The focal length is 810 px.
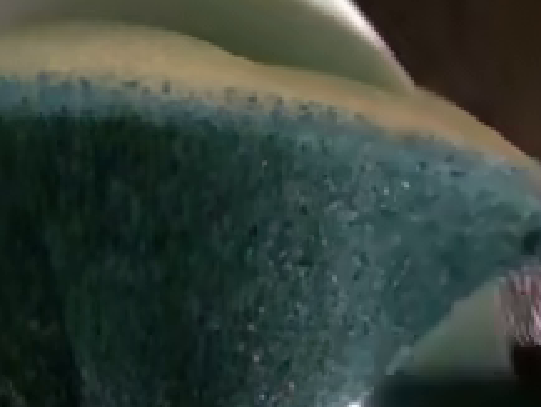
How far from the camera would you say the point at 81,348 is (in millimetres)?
85

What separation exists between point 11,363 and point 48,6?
4.1cm

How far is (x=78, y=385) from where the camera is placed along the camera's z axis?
8.6cm

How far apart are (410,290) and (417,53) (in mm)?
52

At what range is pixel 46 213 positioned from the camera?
0.275 ft

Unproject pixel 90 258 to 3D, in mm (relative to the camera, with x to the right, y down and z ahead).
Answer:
(-19, 6, 84)

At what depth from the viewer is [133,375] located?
8.3 cm

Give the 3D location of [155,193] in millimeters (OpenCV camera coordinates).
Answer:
(-12, -1, 83)

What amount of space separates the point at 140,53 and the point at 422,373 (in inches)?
2.12

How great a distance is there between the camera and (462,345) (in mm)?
101

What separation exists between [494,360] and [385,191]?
2.7 centimetres

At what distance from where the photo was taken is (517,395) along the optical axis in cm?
9.9

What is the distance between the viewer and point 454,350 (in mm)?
102

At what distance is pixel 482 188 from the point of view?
0.09 metres

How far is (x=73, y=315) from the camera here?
0.09 m

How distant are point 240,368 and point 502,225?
0.03m

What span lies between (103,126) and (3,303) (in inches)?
0.91

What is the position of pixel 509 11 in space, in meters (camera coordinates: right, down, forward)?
(0.039, -0.032, 0.141)
